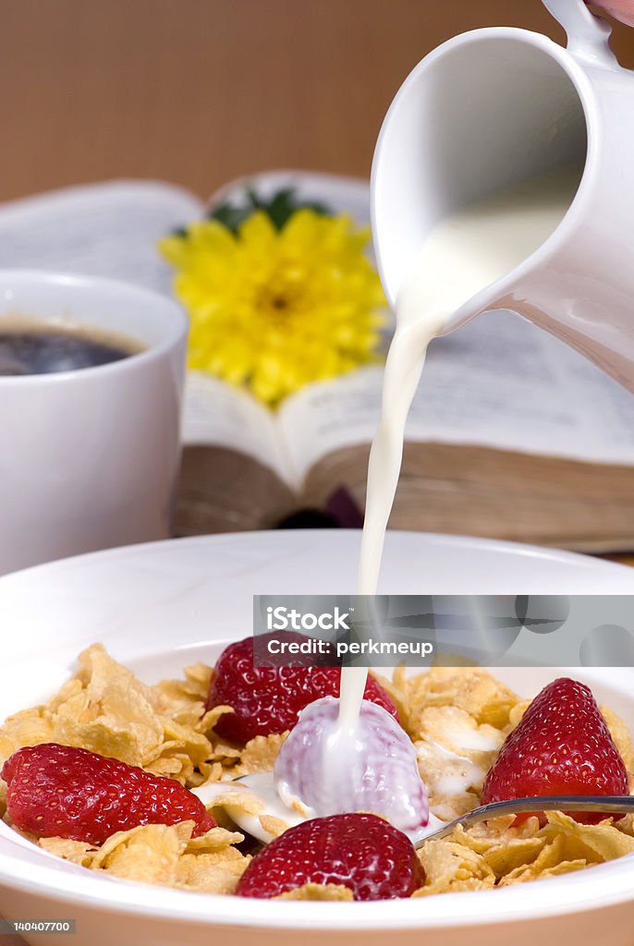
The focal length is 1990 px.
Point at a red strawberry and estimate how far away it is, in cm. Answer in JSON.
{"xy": [273, 694], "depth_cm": 42.5}
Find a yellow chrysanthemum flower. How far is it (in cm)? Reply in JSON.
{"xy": [277, 299], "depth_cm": 60.8}
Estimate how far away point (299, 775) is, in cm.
40.2
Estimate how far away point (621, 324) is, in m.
0.384
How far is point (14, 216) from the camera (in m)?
0.670
